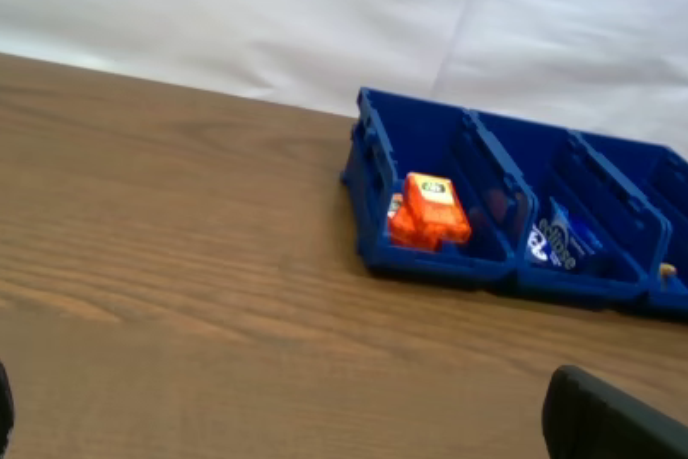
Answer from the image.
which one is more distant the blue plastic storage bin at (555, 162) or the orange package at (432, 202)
blue plastic storage bin
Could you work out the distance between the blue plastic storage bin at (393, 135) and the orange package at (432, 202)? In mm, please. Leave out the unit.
110
